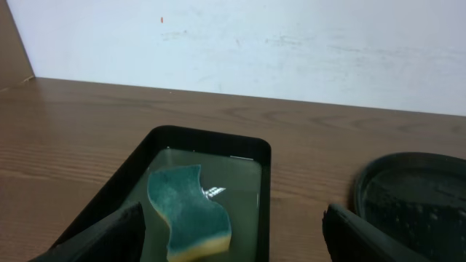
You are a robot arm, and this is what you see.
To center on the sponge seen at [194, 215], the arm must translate left.
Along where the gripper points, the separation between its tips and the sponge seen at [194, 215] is 4.5 inches.
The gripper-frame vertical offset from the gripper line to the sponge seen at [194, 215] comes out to 4.6 inches down.
